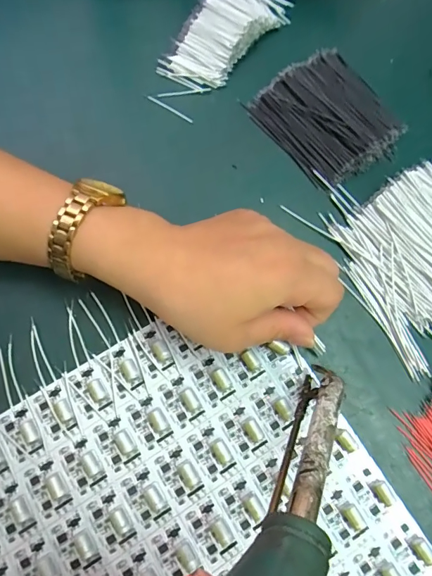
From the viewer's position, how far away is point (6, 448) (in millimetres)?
240

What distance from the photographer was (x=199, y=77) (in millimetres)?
312

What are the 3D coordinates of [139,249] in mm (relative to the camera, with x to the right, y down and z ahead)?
(-40, -20, 215)

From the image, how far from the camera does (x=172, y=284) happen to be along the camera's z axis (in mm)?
211

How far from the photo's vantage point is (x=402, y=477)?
9.57 inches

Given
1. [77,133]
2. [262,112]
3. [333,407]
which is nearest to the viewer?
[333,407]

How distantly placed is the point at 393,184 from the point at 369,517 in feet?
0.678

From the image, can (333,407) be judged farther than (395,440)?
No

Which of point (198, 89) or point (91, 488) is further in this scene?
point (198, 89)

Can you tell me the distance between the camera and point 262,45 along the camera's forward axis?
0.322 m

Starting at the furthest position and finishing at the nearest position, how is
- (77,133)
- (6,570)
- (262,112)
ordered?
(77,133) > (262,112) > (6,570)

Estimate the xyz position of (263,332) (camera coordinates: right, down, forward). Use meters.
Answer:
(0.026, 0.025, 0.226)

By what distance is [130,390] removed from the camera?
0.251m

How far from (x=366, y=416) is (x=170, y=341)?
130 mm

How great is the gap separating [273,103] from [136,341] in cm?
19.5

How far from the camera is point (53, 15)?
0.358 m

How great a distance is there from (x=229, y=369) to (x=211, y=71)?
221 millimetres

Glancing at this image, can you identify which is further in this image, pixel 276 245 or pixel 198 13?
pixel 198 13

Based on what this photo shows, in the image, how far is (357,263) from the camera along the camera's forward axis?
27.4 cm

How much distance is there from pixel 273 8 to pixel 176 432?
1.075ft

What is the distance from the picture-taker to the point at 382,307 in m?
0.267

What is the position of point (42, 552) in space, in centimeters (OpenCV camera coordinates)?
(-9.5, 14.5, 22.6)
